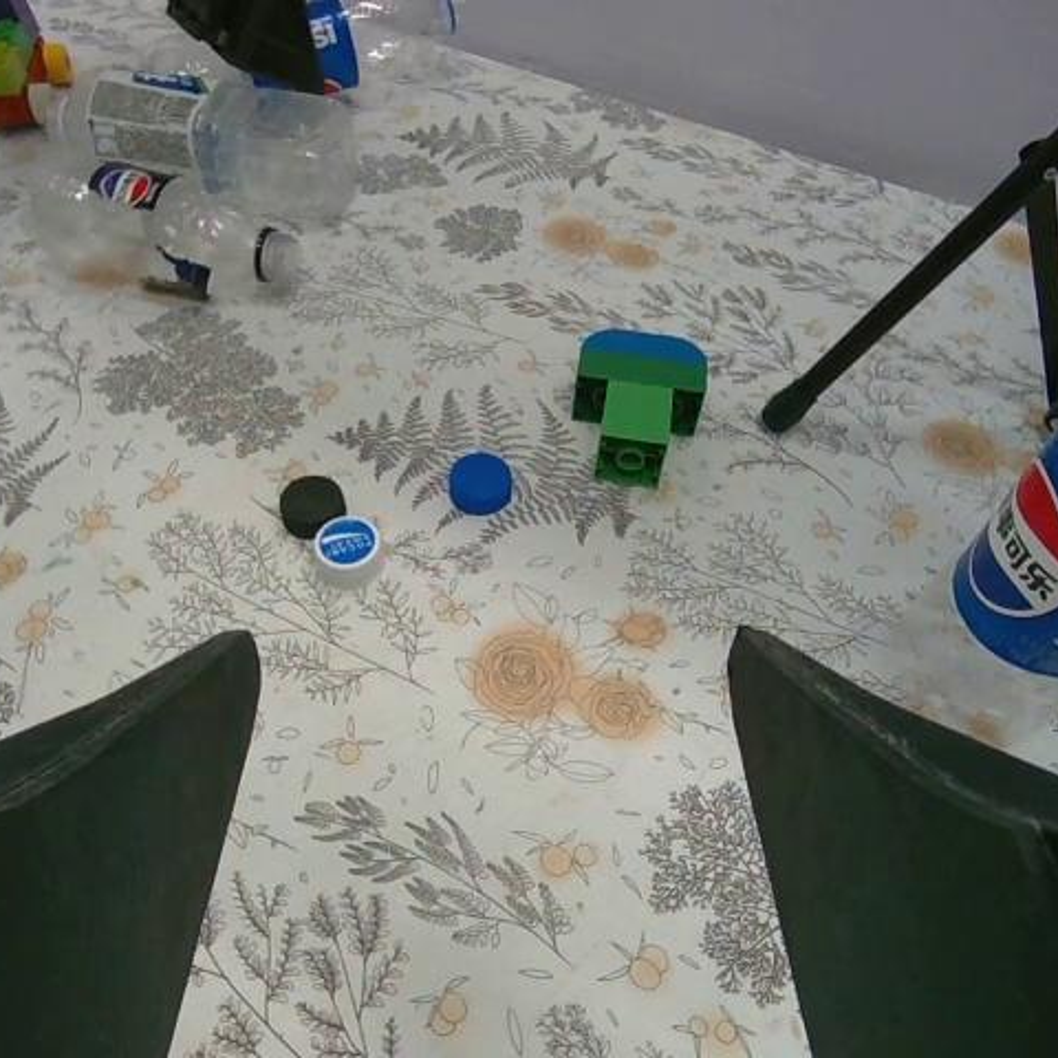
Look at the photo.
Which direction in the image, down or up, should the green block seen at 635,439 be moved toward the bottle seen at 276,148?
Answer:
up
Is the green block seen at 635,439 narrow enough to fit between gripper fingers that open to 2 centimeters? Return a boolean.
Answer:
false
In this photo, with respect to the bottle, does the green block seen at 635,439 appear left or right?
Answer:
right
